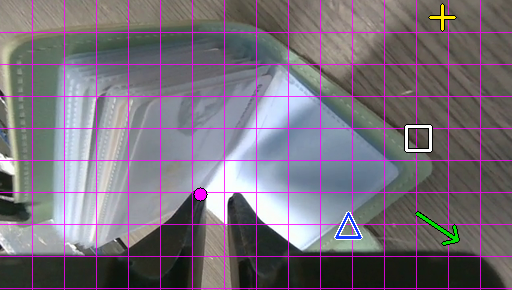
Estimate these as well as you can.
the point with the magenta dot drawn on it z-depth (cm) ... 13.5
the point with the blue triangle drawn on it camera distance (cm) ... 14.6
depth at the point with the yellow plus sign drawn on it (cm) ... 9.9
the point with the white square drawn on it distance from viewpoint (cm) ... 11.7
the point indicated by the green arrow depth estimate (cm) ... 12.5
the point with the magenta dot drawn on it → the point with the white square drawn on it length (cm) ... 7.9
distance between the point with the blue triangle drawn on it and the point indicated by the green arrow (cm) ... 3.8
